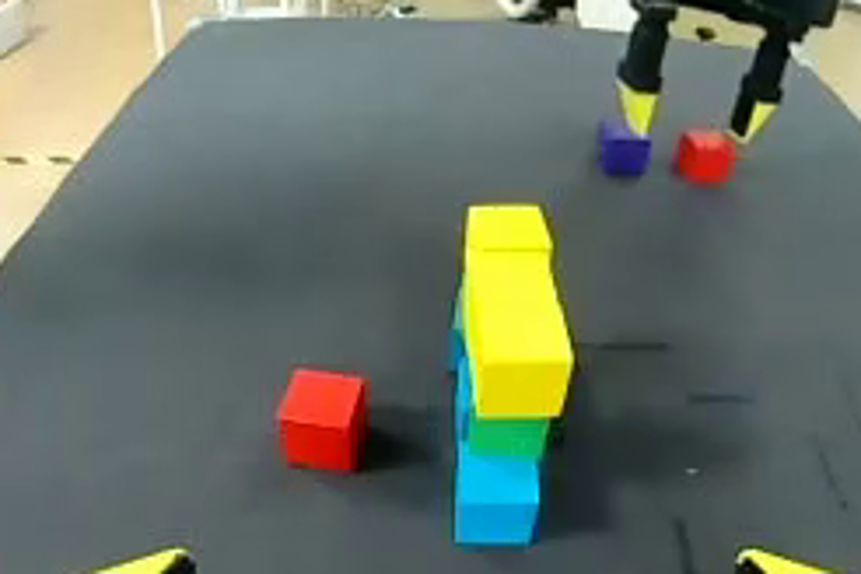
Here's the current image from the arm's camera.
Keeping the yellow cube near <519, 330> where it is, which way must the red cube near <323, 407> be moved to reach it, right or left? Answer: right
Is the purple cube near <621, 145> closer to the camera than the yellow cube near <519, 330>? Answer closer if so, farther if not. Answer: farther
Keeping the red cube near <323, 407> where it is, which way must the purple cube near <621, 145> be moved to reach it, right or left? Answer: left
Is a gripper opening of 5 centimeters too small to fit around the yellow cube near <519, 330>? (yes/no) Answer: no
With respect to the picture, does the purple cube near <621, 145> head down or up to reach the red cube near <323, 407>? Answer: down
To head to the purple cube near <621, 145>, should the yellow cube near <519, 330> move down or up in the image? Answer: up
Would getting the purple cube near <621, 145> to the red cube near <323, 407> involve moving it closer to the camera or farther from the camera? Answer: closer
